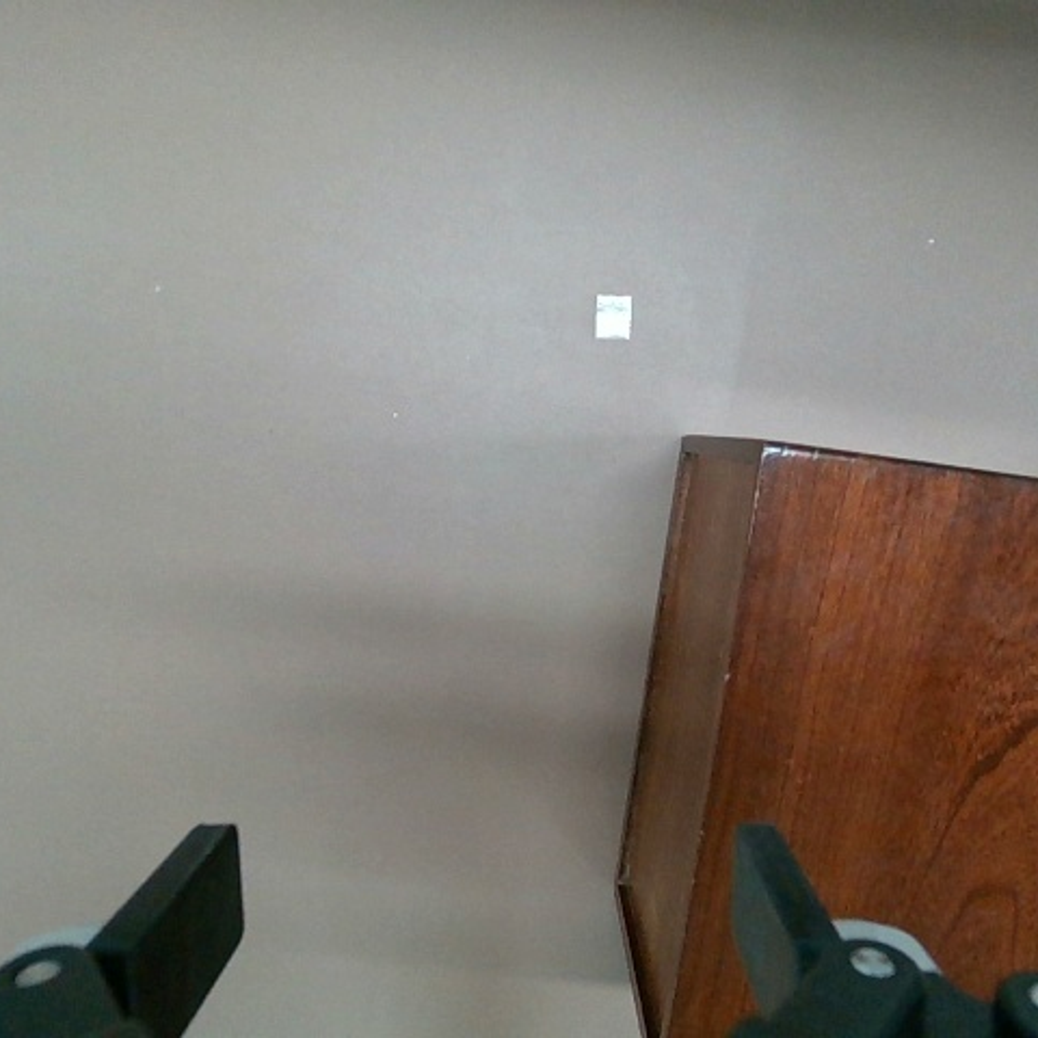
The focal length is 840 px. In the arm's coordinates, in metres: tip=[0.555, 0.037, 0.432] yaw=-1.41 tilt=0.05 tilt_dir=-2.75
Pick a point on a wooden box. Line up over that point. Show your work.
Wooden box: pixel (950, 675)
Spot straight below the gripper: (519, 530)
Gap right in the picture ~ 0.208 m
Gap up in the picture ~ -0.045 m
Picture right, in the arm's axes = (cos(yaw), sin(yaw)) = (cos(-1.41), sin(-1.41)) = (0.160, -0.987)
Picture up, in the arm's axes = (-sin(yaw), cos(yaw)) = (0.987, 0.160)
Move = gap right * picture right + gap up * picture up = 0.208 * (0.160, -0.987) + (-0.045) * (0.987, 0.160) = (-0.011, -0.212) m
Target = tip + move = (0.555, 0.037) + (-0.011, -0.212) = (0.544, -0.175) m
Length of the move = sqrt((-0.011)**2 + (-0.212)**2) = 0.212 m
Already lined up (within 0.02 m)? 0.212 >= 0.02, so no
